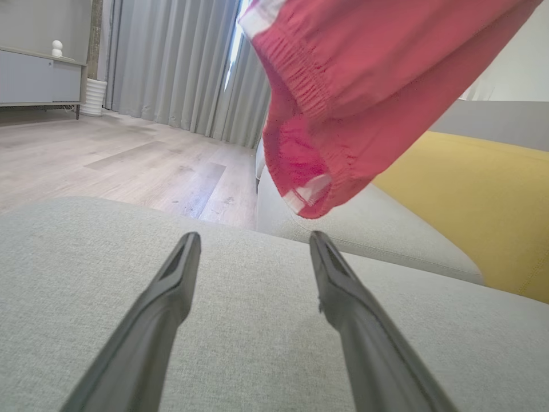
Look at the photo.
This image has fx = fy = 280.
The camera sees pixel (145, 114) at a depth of 3.451 m.
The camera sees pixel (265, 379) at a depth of 0.209 m.
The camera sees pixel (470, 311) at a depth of 0.406 m.
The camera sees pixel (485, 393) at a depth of 0.260 m.
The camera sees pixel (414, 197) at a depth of 1.213 m.
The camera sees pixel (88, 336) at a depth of 0.194 m.
